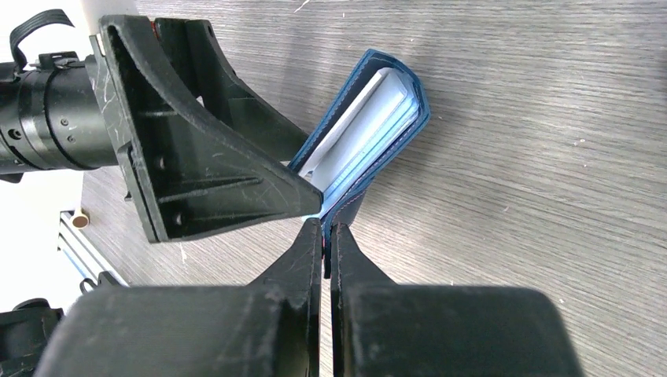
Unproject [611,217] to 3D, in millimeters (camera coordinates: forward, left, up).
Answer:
(161, -132, -14)

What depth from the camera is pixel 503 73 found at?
0.187m

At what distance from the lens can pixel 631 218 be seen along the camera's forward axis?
0.157 metres

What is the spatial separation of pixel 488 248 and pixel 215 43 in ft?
0.700

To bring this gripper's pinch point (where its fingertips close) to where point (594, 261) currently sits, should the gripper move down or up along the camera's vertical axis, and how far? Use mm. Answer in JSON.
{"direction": "down", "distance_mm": 19}

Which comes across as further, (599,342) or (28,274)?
(28,274)

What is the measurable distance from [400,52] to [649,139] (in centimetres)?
13.9

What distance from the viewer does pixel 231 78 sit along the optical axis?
8.87 inches

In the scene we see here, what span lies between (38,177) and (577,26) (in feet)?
2.478

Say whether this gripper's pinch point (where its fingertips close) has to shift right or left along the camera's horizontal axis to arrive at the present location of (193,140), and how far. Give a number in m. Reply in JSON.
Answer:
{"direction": "left", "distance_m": 0.061}

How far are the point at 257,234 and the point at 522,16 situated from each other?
252 millimetres

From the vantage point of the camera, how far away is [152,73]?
0.432 feet

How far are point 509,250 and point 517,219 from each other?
0.060 feet

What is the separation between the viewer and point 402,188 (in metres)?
0.225

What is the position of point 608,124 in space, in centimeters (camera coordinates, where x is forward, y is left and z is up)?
(16.1, -13.0, 3.1)

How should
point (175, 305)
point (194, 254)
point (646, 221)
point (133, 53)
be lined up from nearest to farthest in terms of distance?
1. point (175, 305)
2. point (133, 53)
3. point (646, 221)
4. point (194, 254)

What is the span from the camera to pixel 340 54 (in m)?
0.250

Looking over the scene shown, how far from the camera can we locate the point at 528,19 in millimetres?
179

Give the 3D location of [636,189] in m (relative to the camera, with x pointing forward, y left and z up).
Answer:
(0.155, -0.139, 0.000)

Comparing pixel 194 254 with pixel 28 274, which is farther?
pixel 28 274

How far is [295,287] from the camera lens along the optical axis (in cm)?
7.6

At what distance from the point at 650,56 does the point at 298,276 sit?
0.184 metres

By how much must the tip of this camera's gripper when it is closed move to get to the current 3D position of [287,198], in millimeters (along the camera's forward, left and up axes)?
(22, 21, 12)

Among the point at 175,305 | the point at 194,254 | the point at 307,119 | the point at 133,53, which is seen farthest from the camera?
the point at 194,254

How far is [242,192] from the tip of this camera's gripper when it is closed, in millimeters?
48

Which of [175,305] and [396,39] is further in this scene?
[396,39]

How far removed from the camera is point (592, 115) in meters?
0.164
